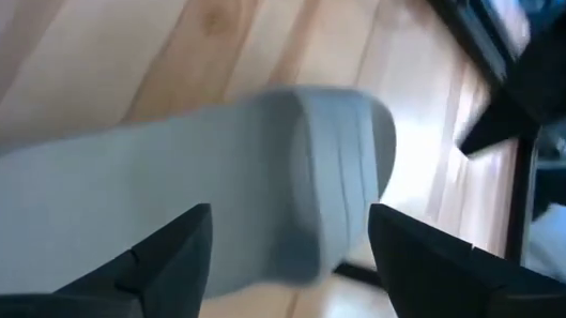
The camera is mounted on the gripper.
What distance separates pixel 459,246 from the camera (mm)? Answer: 76 mm
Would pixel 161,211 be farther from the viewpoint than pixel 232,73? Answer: No
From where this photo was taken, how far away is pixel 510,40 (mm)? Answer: 450 mm
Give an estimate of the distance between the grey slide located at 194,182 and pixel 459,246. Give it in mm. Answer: 135 mm
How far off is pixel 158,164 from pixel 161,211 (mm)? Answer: 23 mm
